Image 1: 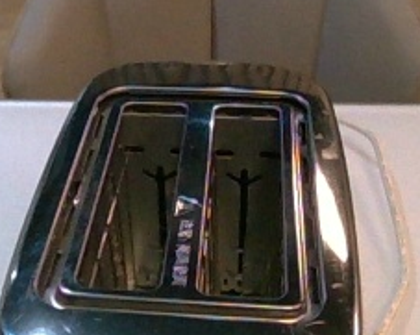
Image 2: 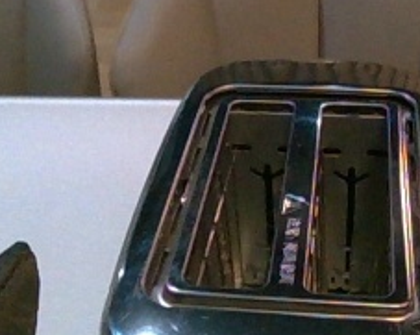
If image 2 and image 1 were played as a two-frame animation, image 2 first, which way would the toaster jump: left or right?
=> left
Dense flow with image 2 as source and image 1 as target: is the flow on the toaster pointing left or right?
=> left
